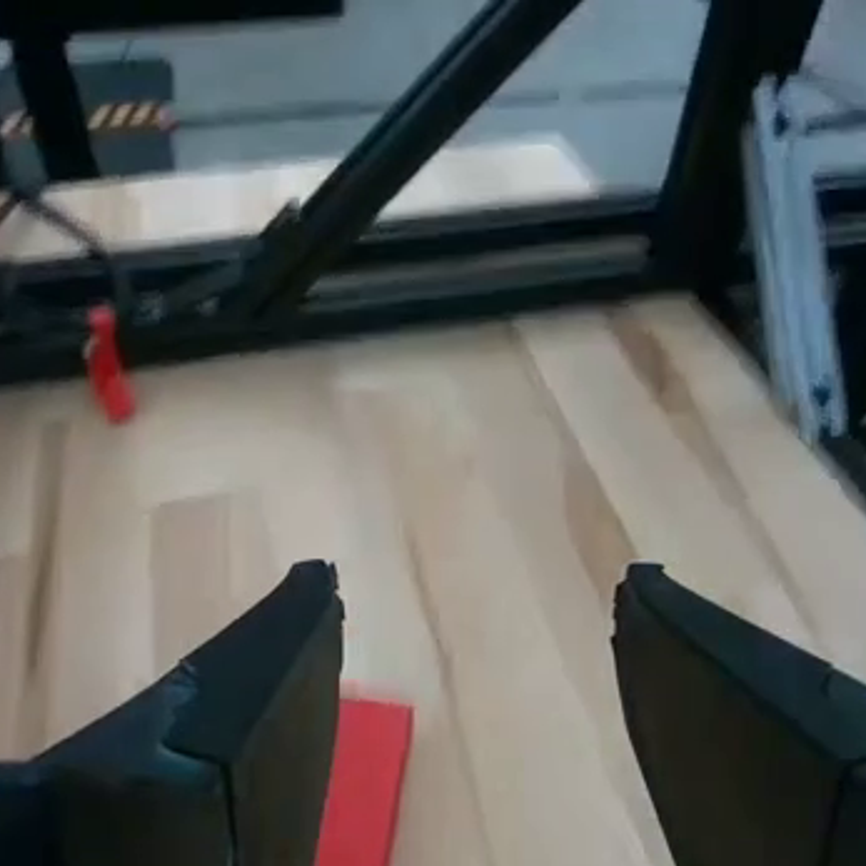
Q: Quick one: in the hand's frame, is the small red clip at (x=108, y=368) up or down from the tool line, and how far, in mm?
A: Move the gripper 27 mm down.
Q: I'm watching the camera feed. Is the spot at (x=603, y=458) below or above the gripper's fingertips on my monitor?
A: In the image, the spot at (x=603, y=458) is above the gripper's fingertips.
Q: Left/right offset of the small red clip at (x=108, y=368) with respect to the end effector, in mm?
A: Approximately 138 mm to the left.
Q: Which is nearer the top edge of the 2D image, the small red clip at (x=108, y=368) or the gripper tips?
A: The small red clip at (x=108, y=368) is closer to the top edge than the gripper tips.
